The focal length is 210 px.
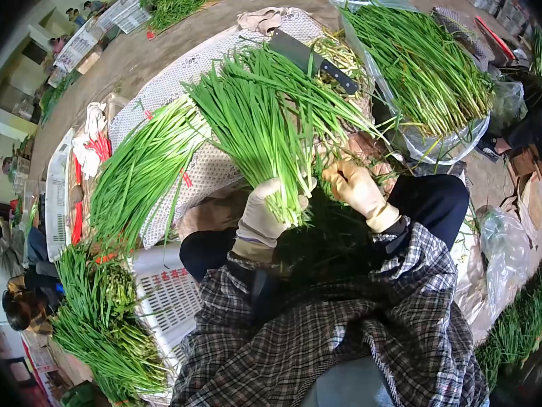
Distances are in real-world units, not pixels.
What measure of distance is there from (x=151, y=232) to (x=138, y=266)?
0.144 metres

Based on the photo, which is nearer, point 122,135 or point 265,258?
point 265,258

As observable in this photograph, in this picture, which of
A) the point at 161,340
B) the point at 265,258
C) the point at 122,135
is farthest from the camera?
the point at 122,135

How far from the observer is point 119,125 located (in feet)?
1.718

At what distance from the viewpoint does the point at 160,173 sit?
42.9cm

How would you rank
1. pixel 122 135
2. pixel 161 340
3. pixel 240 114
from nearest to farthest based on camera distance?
1. pixel 240 114
2. pixel 161 340
3. pixel 122 135

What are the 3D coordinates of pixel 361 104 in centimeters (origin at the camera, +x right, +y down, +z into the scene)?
(20.0, -22.2, 39.7)

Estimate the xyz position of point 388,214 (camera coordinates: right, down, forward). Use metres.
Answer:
(0.187, 0.017, 0.295)

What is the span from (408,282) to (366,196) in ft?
0.508

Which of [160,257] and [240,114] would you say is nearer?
[240,114]

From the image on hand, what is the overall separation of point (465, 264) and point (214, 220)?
1.153 metres

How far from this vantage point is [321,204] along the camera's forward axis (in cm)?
58.9

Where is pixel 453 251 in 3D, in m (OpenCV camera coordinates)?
(0.793, 0.207, 0.628)

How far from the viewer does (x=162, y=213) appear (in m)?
0.448

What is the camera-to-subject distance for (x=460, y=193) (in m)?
0.269

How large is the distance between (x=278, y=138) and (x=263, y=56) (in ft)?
0.862

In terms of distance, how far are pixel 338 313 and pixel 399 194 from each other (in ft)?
1.158

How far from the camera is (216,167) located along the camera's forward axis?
1.415 ft

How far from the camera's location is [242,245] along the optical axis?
0.352m

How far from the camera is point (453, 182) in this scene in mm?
286

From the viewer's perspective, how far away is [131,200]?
1.412ft

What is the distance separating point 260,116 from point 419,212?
0.352 m

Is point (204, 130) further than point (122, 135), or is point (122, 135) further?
point (122, 135)
